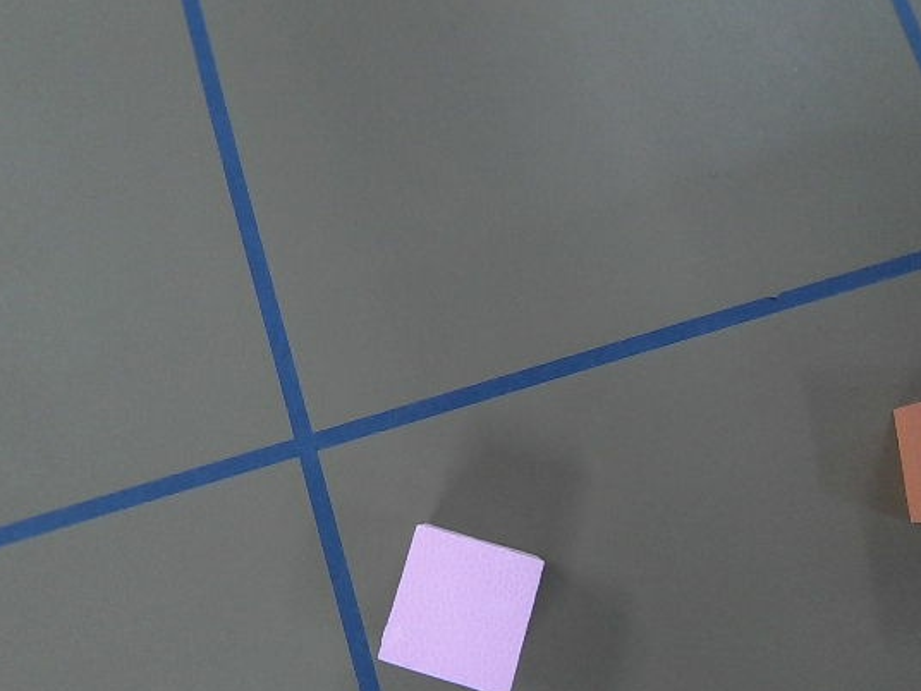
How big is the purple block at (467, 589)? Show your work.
Real size ≈ 6.1 cm
Opposite edges: (442, 677), (482, 542)
Size in pixels = √((482 − 442)² + (677 − 542)²) = 141 px
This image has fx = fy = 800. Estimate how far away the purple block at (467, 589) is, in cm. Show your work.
Depth = focal length × real size / size in pixels = 800 × 6.1 / 141 = 34.6 cm
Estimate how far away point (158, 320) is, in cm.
43.9
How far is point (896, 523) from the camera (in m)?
0.42
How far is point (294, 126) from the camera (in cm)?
45.7
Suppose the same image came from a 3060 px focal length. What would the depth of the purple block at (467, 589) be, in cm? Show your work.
Depth = focal length × real size / size in pixels = 3060 × 6.1 / 141 = 132.4 cm
